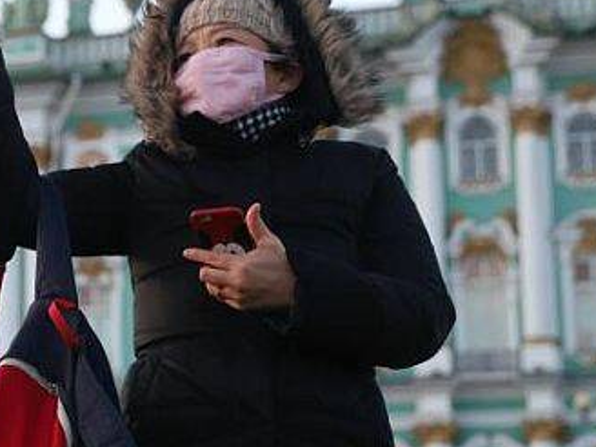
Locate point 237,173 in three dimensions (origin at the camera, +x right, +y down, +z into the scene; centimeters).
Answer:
(-12, -10, 376)

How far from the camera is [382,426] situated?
362 centimetres

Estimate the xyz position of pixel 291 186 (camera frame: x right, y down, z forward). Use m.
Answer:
(-0.01, -0.07, 3.74)

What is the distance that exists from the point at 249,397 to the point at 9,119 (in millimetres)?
680

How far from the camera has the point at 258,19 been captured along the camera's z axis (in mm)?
3845

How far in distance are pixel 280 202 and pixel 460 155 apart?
3113 centimetres

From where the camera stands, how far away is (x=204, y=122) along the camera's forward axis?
12.3ft

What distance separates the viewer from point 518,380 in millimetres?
33385

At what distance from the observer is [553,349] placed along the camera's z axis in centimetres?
3345

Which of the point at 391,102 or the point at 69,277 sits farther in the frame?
the point at 391,102

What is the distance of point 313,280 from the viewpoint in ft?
11.2

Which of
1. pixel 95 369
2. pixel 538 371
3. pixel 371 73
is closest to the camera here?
pixel 95 369

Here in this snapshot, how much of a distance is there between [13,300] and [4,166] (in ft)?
105

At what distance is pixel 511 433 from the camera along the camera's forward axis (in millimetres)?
33527

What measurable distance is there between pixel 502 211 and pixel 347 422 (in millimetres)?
30989

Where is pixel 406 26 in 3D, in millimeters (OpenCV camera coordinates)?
(1921, -3510, 34997)

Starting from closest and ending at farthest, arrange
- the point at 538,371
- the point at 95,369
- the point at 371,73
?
the point at 95,369 < the point at 371,73 < the point at 538,371

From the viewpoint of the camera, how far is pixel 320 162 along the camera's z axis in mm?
3822

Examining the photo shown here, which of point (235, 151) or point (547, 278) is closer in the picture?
point (235, 151)

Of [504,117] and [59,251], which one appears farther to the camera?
[504,117]

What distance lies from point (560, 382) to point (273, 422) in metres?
30.2

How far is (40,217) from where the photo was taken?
361cm

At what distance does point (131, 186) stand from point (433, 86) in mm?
30643
